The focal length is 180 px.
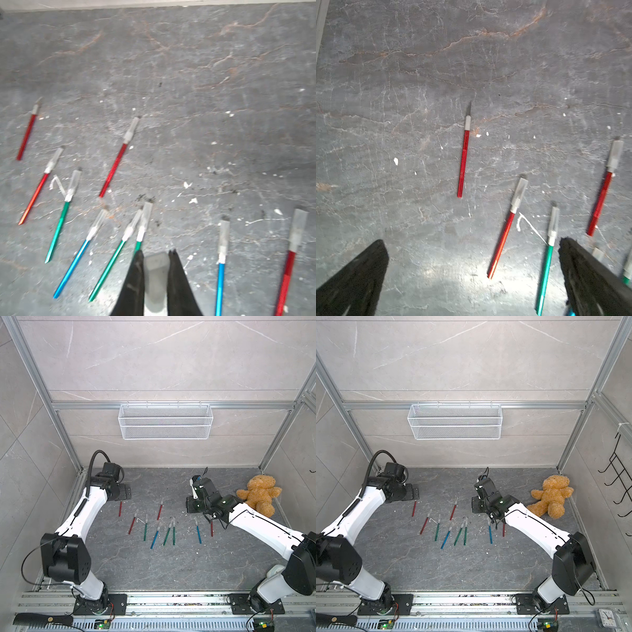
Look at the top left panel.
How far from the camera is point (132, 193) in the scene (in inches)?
11.37

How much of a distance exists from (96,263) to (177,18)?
443mm

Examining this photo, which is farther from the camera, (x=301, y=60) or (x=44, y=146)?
(x=44, y=146)

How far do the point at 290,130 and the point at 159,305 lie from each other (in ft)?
0.914

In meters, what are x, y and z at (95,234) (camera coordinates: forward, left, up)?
(0.283, 0.100, -0.114)

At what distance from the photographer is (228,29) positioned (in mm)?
326

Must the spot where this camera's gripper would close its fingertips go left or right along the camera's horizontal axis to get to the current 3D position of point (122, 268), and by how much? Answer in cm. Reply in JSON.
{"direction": "left", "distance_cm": 5.4}

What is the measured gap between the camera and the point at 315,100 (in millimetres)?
264

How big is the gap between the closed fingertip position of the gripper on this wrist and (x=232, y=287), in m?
0.196

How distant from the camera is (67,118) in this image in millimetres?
354

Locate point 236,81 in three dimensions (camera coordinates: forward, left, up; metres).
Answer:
(0.297, -0.131, 0.120)

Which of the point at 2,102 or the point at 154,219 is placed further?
the point at 2,102

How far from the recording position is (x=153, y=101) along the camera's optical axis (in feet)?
1.056

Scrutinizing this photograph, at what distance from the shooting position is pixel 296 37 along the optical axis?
0.294m

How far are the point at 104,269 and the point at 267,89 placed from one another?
36.5 centimetres

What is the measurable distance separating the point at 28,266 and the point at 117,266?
0.161m

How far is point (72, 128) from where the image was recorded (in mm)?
346

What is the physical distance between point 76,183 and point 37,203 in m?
0.086

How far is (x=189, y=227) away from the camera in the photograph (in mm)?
258

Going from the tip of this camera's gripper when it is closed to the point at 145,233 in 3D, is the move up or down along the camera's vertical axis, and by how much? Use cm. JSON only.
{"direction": "down", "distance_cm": 5.6}

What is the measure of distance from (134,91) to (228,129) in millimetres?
182

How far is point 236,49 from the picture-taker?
312 mm

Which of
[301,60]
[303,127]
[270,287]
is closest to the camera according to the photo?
[270,287]

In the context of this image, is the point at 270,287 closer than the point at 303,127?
Yes

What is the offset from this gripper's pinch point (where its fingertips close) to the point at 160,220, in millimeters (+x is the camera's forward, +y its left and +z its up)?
(174, -3, -38)

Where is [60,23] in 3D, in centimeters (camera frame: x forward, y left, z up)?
(43.0, 23.7, 30.6)

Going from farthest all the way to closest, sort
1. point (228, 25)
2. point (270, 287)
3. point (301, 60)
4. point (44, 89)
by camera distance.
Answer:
1. point (44, 89)
2. point (228, 25)
3. point (301, 60)
4. point (270, 287)
